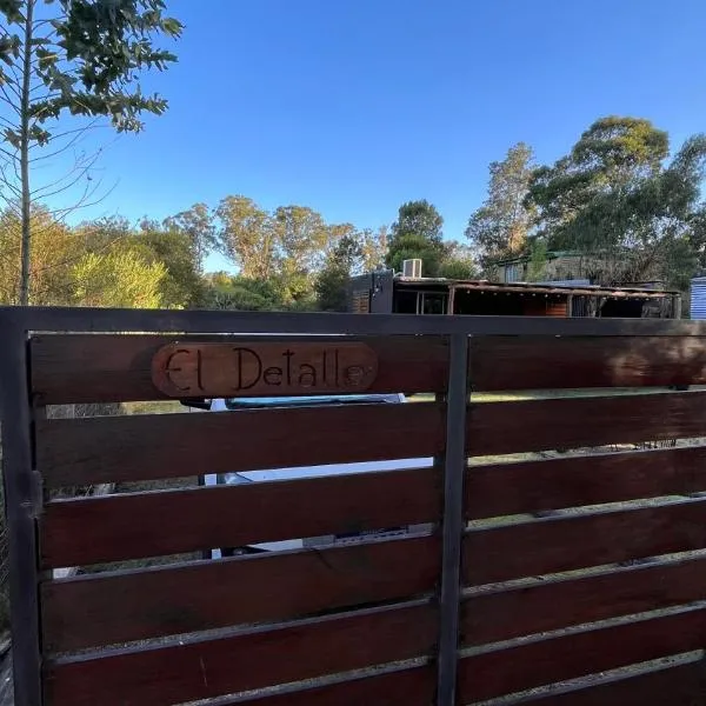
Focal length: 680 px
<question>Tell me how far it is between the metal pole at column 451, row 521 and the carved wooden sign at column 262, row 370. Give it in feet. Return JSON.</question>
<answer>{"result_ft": 2.2}</answer>
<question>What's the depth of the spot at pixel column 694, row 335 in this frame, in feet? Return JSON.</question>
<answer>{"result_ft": 6.7}</answer>
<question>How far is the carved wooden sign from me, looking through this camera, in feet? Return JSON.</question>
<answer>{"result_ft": 6.1}</answer>
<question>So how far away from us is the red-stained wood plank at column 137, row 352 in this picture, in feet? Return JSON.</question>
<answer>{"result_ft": 5.9}</answer>
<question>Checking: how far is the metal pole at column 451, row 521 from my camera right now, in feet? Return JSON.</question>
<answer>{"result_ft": 6.3}</answer>
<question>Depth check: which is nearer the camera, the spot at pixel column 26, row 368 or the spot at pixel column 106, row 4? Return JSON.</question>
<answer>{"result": "spot at pixel column 26, row 368"}</answer>
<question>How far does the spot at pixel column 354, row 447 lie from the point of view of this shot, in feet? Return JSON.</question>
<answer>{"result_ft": 6.2}</answer>
